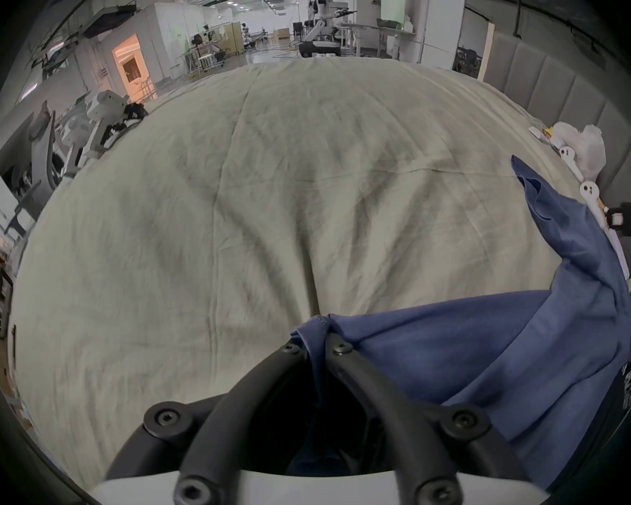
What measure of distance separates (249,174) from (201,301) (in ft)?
0.376

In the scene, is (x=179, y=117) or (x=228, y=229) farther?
(x=179, y=117)

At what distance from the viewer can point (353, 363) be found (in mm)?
76

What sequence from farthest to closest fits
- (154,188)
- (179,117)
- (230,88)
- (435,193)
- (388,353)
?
(230,88) > (179,117) > (154,188) > (435,193) > (388,353)

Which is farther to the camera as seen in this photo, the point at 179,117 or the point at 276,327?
the point at 179,117

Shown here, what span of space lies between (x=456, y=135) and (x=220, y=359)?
0.350 meters

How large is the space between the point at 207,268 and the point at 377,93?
14.52 inches

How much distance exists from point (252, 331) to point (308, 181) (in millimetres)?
117

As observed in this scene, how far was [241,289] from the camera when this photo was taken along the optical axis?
11.4 centimetres

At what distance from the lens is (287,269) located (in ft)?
0.397

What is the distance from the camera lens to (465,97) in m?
0.325

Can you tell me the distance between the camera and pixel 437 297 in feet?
0.358

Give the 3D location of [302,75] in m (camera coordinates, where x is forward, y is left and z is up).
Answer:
(0.351, 0.030, 0.403)

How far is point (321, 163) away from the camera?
0.170 meters

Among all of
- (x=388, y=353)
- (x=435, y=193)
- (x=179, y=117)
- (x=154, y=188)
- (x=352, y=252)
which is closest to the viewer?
(x=388, y=353)

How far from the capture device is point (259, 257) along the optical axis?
0.412 feet

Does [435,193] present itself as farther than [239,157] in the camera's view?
No

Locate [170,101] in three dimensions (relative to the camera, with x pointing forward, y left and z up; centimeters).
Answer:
(40.4, 44.9, 46.0)

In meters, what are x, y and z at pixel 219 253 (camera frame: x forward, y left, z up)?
(0.128, 0.064, -0.001)

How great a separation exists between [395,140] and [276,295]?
0.200 metres

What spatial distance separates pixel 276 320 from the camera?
0.348ft

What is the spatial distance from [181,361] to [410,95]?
482 millimetres

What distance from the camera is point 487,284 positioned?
0.362 feet
